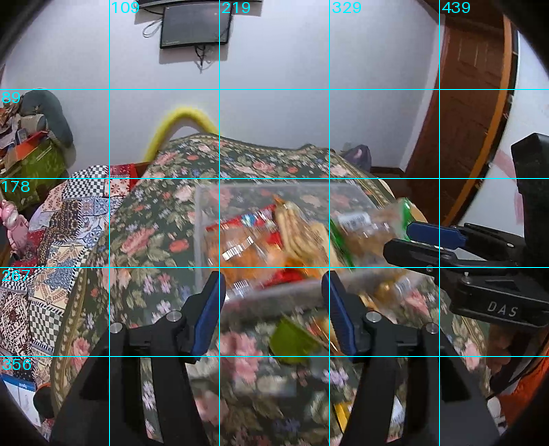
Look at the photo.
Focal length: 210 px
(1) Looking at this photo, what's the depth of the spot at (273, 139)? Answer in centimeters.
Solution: approx. 144.2 centimeters
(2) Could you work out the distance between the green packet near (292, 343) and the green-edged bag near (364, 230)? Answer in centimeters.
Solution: approx. 13.7 centimeters
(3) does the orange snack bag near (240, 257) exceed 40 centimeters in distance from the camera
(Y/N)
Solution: N
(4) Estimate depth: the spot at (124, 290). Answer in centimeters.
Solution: approx. 20.4 centimeters
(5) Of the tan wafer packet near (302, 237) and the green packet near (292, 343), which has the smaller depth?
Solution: the green packet
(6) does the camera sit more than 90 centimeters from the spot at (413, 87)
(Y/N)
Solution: Y
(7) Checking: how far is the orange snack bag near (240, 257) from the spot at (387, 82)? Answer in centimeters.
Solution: approx. 191.3 centimeters
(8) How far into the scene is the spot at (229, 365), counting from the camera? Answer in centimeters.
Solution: approx. 17.5 centimeters
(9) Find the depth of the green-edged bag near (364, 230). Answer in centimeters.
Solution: approx. 21.3 centimeters
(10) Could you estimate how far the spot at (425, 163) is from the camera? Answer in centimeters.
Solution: approx. 166.0 centimeters
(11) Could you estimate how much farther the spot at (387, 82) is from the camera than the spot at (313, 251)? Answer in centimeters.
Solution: approx. 108.3 centimeters
